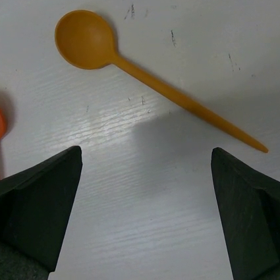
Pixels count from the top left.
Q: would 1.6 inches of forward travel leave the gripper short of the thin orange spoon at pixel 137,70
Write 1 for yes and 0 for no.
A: 1
